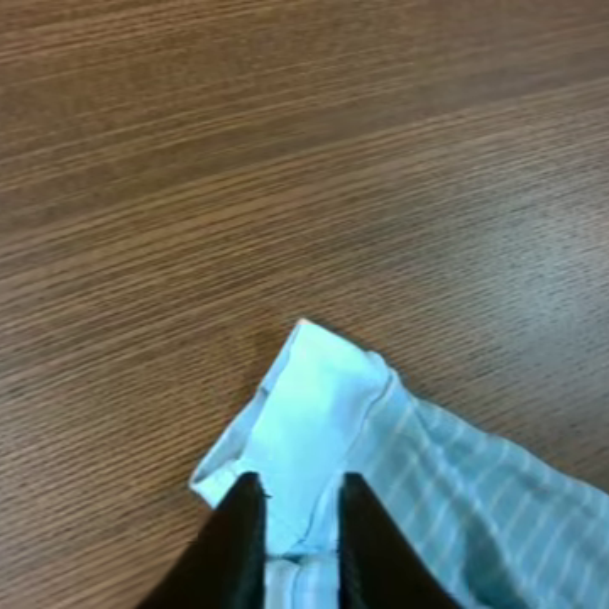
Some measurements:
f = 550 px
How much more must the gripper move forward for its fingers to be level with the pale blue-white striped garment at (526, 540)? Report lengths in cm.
7.1
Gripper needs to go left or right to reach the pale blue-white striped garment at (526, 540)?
right
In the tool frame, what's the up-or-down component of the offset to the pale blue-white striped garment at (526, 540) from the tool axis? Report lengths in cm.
down by 9.2
